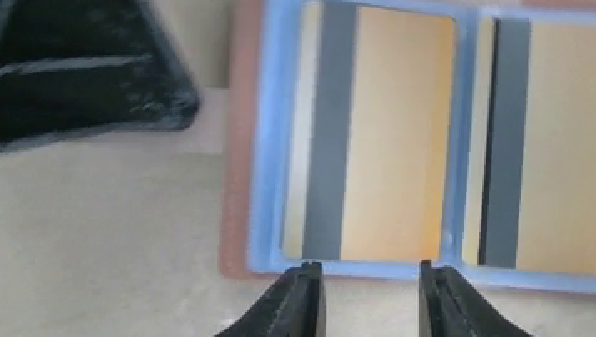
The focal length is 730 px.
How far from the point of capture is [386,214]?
0.24 meters

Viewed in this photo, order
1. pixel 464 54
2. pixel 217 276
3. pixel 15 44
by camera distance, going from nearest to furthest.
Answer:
pixel 15 44
pixel 464 54
pixel 217 276

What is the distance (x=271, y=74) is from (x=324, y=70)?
0.02 meters

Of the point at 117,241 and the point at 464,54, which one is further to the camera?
the point at 117,241

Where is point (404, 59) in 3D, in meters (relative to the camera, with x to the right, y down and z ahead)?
(0.036, -0.037, 0.241)

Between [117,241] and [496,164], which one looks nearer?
[496,164]

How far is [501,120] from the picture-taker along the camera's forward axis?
250 mm

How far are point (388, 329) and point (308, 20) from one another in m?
0.11

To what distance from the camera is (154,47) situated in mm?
205

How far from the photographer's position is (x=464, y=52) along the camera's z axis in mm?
247

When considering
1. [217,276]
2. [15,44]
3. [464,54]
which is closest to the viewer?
[15,44]

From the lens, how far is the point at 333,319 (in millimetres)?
270

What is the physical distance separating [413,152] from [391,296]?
2.22 inches

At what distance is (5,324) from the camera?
0.972 feet

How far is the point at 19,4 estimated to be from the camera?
0.559 ft

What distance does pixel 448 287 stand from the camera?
126 millimetres

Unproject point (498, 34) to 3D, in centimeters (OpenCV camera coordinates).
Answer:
(7.1, -4.8, 24.9)

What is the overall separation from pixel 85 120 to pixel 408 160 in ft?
0.34

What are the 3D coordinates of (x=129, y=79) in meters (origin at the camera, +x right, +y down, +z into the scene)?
(-0.046, -0.025, 0.206)

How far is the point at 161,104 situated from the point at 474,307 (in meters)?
0.13

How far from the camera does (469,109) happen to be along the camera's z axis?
0.25m

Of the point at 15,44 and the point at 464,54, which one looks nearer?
the point at 15,44

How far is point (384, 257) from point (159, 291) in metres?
0.09
